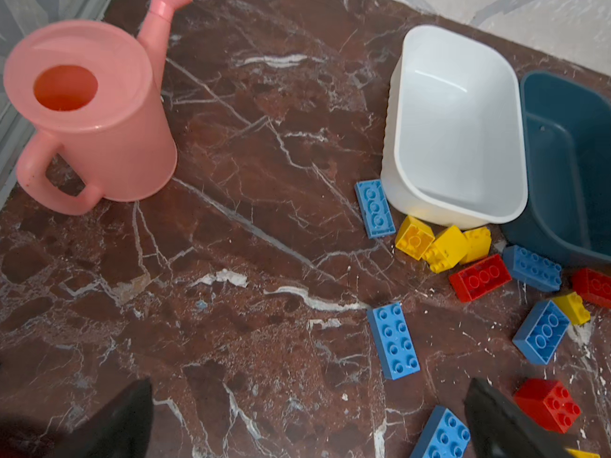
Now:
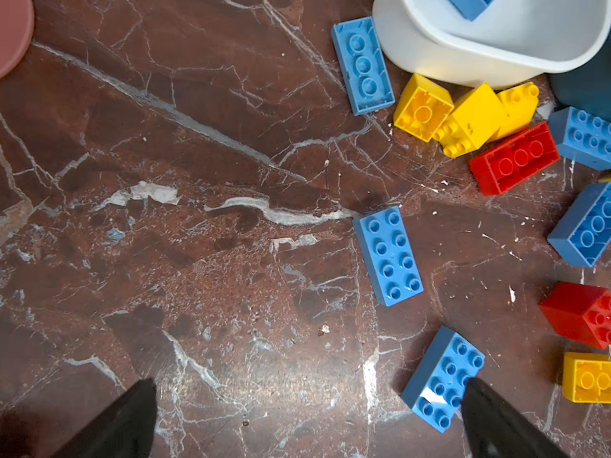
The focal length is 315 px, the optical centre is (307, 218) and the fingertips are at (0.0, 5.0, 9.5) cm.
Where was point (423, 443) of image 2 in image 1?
out of view
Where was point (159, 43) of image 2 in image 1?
[247, 184]
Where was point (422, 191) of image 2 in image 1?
[416, 295]
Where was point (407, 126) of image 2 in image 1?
[404, 248]
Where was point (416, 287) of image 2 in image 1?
[414, 365]
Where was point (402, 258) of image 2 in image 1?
[403, 341]
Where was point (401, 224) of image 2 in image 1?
[402, 316]
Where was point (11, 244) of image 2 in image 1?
[130, 304]
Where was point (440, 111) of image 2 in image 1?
[425, 240]
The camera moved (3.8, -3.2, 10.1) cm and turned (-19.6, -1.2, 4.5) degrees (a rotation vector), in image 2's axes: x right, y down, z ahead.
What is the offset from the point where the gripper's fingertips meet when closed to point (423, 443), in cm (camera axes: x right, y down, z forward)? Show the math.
Match in image 1: out of view, so can't triangulate
Estimated depth ≈ 25.2 cm
Right of the camera ≈ 9.3 cm
Down from the camera ≈ 16.9 cm
From the fingertips = (right, down, depth) - fingertips = (9.3, 16.9, 25.2) - (0.0, 5.0, 9.5) = (9.3, 11.9, 15.7) cm
Is that point where the fingertips would close? no
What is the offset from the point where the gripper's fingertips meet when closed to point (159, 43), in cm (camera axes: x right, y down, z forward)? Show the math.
Match in image 1: (247, 184)
Lens distortion: small
Without the rotation = (247, 184) rotated by (19.6, 1.2, -4.5) degrees = (241, 72)
Shift in x = 241 - 159 = 82 px
Pixels from centre = 241 - 307 = -66 px
Depth = (focal length * move right - pixels from centre * move ahead) / shift = (315 * 3.8 - (-66) * 10.1) / 82 = (1197 - (-666.6)) / 82 = 1863.6 / 82 = 22.7 cm
Right of the camera ≈ -10.7 cm
Down from the camera ≈ -11.7 cm
From the fingertips = (right, down, depth) - fingertips = (-10.7, -11.7, 22.7) - (0.0, 5.0, 9.5) = (-10.7, -16.7, 13.2) cm
Is that point where the fingertips would close? no
